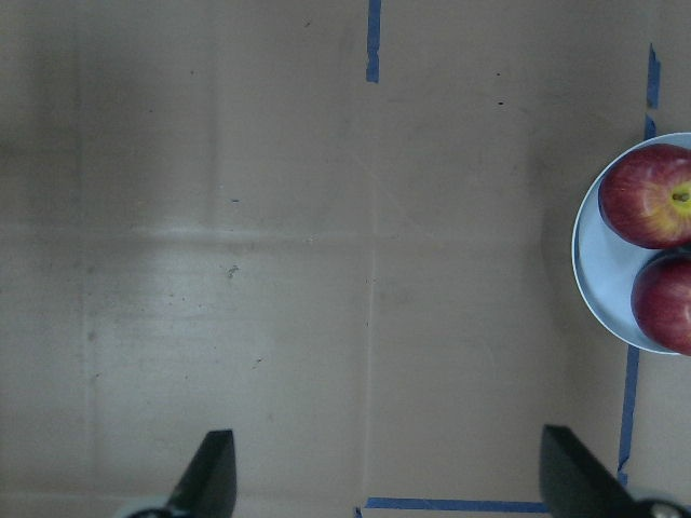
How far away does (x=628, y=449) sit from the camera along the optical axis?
0.446 metres

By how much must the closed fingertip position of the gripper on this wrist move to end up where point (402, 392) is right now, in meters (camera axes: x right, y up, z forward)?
(0.037, -0.059, 0.284)

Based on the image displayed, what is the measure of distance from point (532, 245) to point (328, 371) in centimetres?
20.8

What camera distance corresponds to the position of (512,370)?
0.441m

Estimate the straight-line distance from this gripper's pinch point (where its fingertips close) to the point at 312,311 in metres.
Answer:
0.282

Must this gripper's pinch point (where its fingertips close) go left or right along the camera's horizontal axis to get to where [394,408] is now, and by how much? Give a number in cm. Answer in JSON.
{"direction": "right", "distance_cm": 3.0}

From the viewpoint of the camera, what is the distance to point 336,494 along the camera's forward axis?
1.488ft

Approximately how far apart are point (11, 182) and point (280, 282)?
9.72 inches

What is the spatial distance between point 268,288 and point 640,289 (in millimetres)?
307

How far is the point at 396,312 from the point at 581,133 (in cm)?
21.7

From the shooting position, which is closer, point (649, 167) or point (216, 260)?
point (649, 167)

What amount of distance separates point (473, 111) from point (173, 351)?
33.2 centimetres

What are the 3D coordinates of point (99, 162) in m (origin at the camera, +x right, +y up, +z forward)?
(-0.211, 0.084, 0.428)

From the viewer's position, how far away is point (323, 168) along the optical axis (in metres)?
0.427

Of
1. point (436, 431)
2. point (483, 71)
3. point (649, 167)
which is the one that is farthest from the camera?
point (436, 431)

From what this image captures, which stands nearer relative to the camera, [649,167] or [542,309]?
[649,167]

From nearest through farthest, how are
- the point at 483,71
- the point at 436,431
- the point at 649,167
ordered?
1. the point at 649,167
2. the point at 483,71
3. the point at 436,431

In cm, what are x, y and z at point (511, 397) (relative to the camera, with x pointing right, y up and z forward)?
(14.5, -12.1, 44.3)

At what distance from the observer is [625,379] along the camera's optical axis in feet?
1.443

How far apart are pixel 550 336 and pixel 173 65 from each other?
39.7cm

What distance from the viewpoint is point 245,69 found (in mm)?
420

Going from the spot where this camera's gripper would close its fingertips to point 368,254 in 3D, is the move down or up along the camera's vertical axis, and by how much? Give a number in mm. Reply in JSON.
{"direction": "up", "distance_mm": 63}

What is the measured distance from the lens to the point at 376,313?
0.438 meters

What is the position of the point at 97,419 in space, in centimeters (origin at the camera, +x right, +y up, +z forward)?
(-22.3, -14.2, 44.7)

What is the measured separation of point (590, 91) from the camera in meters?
0.418

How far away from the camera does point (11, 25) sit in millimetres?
418
